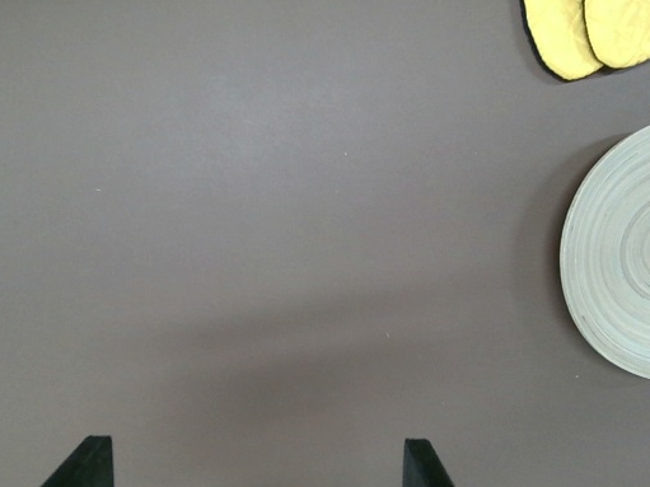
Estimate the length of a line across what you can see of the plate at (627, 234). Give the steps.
Physical size: about 26.2 cm
Opposite edges: (627, 139), (627, 369)
Size in pixels = 369 - 139 = 230 px
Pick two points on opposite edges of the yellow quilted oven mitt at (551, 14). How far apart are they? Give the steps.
Physical size: about 5.9 cm
Opposite edges: (527, 18), (583, 10)
Size in pixels = sqrt((583 - 527)^2 + (18 - 10)^2) = 57 px
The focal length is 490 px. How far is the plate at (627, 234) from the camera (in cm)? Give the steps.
Distance from the camera = focal length * physical size / size in pixels = 490 * 26.2 / 230 = 55.8 cm
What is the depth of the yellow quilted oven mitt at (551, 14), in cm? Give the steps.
Distance from the camera = focal length * physical size / size in pixels = 490 * 5.9 / 57 = 50.7 cm
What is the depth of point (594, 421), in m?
0.593
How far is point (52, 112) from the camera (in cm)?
53.7
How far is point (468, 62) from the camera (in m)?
0.537
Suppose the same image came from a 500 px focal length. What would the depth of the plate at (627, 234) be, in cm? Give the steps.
Distance from the camera = focal length * physical size / size in pixels = 500 * 26.2 / 230 = 57.0 cm
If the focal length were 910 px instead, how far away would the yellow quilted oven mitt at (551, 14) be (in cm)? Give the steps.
Distance from the camera = focal length * physical size / size in pixels = 910 * 5.9 / 57 = 94.2 cm
